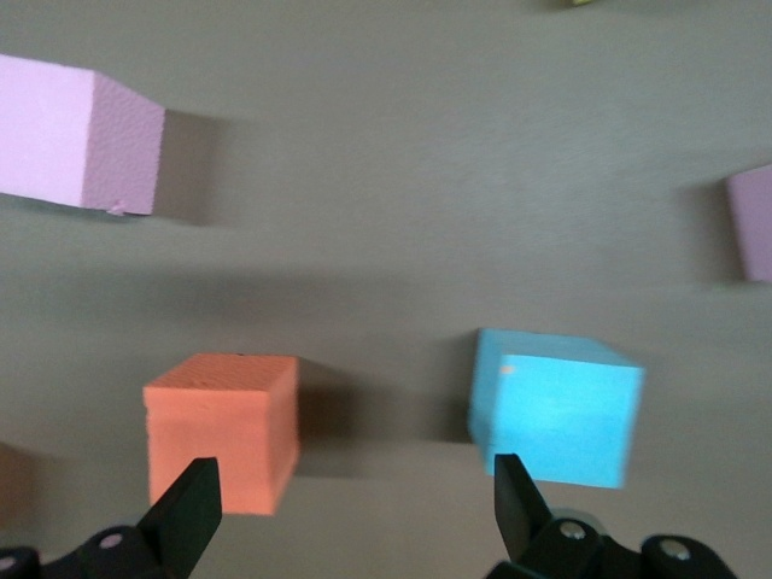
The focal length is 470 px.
**Question:** Which of the orange block seen at (226,407) or the pink block seen at (79,133) could be slid left, as the camera sees it, without getting any closer to the other?
**Answer:** The pink block

**Question:** Would a robot that believes the orange block seen at (226,407) is further right than the pink block seen at (79,133) in this view be mistaken?
**Answer:** No

**Question:** Sweeping a ruler's edge top-to-bottom across the picture, which object does it meet first, the pink block seen at (79,133) or the orange block seen at (226,407)?
**Answer:** The pink block

